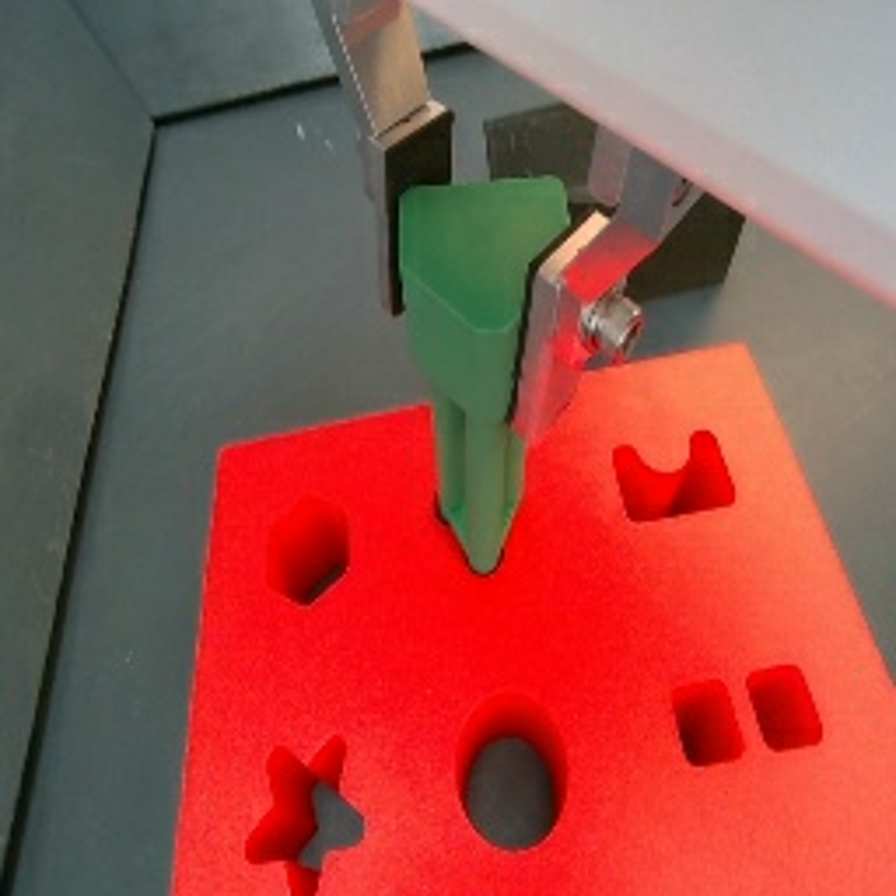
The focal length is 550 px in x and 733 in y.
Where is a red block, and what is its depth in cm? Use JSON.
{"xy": [649, 631], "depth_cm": 18.4}
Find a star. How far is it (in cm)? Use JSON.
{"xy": [309, 813], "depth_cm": 20.6}
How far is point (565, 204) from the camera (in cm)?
13.4
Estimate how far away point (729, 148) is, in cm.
6.3
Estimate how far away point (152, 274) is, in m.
0.363
